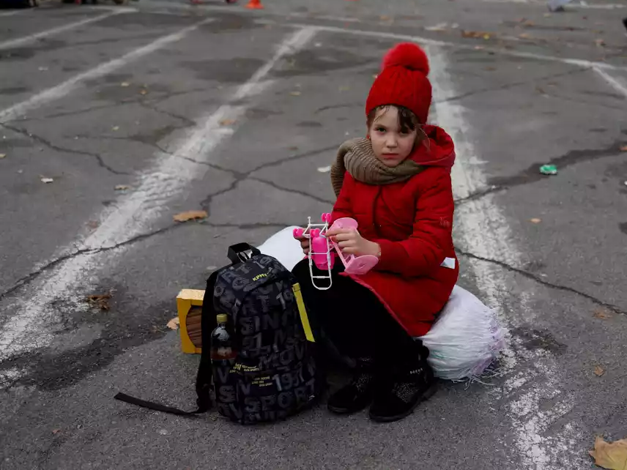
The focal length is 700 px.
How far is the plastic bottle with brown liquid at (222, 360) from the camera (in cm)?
254.7
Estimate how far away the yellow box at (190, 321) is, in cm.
299.0
